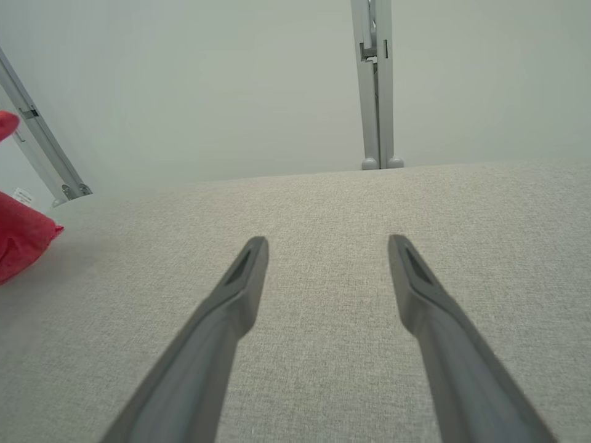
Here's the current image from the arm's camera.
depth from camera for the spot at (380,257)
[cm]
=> 27.2 cm or so.
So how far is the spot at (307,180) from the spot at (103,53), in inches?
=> Close to 28.4 in.
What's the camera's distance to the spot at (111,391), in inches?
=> The camera is 8.9 in from the spot at (111,391).
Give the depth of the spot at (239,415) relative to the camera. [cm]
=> Looks like 19.3 cm.
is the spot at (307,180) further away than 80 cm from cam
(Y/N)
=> N
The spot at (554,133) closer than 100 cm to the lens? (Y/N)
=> Y
